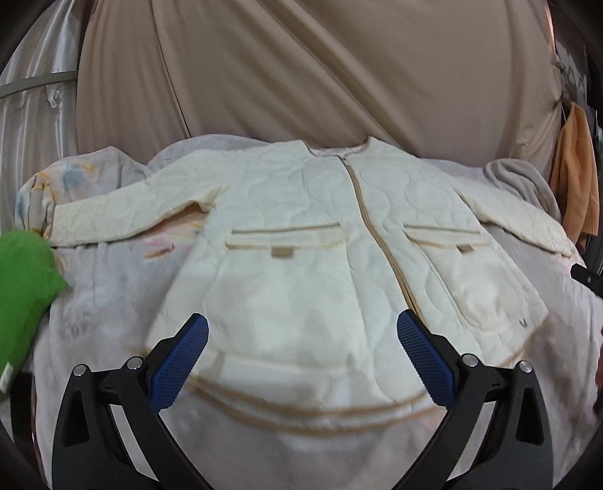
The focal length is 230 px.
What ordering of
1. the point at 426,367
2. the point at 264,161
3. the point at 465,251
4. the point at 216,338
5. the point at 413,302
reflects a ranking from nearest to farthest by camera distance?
the point at 426,367
the point at 216,338
the point at 413,302
the point at 465,251
the point at 264,161

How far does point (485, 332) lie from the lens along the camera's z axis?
0.166m

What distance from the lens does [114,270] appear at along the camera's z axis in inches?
10.27

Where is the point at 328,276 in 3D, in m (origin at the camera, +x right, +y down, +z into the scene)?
(0.027, 0.030, 0.227)

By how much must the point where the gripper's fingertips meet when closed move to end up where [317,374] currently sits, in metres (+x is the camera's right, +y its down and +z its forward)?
(0.013, 0.062, 0.027)

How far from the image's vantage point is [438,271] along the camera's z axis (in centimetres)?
24.2

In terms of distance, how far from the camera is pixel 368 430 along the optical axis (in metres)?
0.129

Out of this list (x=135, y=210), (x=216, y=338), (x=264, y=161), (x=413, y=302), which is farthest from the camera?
(x=264, y=161)

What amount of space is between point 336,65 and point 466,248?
447 mm

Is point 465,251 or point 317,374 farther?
point 465,251

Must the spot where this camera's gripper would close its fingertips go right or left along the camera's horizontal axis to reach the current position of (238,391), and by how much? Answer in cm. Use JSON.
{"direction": "left", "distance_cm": 4.7}

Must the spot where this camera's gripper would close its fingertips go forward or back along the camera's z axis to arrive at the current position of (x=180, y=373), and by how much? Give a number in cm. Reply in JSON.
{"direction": "back", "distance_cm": 5.6}

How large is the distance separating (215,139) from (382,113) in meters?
0.413

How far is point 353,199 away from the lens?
0.365 meters

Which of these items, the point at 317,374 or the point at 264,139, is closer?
the point at 317,374

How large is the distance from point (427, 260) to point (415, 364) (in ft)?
0.686

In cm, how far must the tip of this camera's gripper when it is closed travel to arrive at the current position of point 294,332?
5.7

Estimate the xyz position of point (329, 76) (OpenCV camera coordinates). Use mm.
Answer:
(65, -377, 414)

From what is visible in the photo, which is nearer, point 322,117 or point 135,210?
point 135,210

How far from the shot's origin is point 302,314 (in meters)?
0.191

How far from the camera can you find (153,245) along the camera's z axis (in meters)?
0.312

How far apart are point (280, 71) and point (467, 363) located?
56.1cm

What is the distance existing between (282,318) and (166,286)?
16.3cm

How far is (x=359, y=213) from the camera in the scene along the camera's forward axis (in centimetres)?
34.2

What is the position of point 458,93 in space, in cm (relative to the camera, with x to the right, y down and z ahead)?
(41.4, -40.1, 40.4)

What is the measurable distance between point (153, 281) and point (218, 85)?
1.506 feet

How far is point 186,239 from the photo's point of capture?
32.6cm
